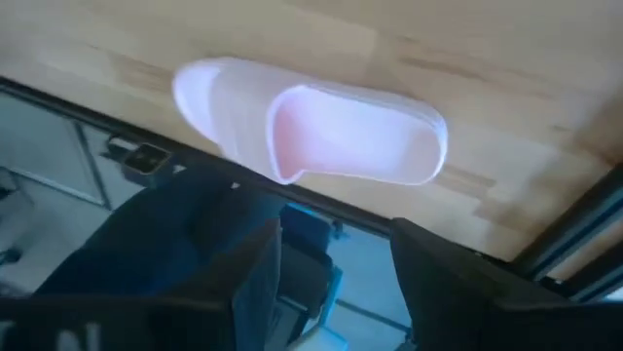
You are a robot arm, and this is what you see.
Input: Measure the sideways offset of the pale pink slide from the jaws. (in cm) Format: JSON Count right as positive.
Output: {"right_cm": -2.6}
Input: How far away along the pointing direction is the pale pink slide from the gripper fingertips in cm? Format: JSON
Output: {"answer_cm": 17.1}
